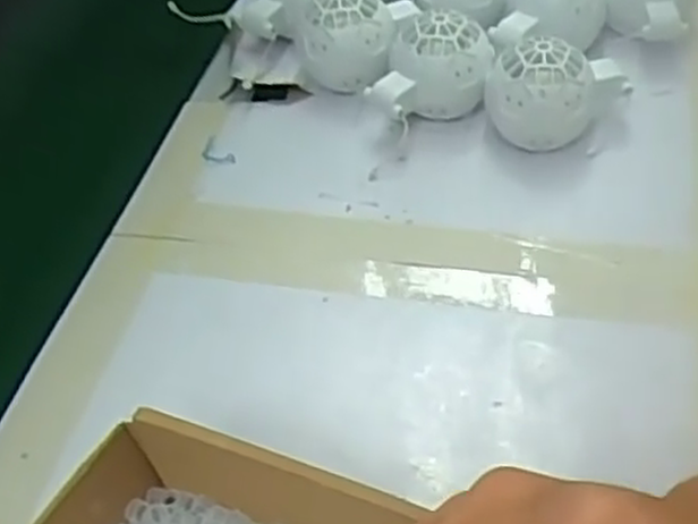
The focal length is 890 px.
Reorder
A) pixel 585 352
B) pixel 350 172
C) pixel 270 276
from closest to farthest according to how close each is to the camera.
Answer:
pixel 585 352, pixel 270 276, pixel 350 172

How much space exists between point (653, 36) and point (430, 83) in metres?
0.149

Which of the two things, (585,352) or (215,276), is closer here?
(585,352)

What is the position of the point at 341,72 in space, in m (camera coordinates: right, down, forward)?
(-0.004, -0.116, 0.555)

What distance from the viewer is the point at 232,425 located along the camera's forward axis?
0.415 meters

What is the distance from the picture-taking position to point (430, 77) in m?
0.519

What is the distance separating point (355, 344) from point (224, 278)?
0.274 feet

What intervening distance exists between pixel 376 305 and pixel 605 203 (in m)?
0.160

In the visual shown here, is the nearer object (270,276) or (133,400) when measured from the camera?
(133,400)

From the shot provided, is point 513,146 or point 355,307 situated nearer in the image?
point 355,307

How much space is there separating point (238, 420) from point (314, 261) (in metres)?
0.101

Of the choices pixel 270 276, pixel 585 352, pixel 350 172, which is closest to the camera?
pixel 585 352

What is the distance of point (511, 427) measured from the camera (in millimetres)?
399

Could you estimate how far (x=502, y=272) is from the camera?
454 millimetres

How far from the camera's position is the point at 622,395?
0.402 m

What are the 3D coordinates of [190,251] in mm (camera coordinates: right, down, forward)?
(-84, -6, 491)

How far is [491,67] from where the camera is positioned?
0.525 metres

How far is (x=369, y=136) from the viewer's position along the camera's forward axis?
54.7cm

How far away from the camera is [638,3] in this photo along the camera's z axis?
0.564 meters

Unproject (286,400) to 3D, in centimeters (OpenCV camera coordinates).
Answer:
(-2.9, 6.5, 42.1)

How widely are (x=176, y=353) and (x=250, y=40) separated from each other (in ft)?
0.797

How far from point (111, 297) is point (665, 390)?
0.924 ft

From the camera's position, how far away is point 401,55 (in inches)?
20.61
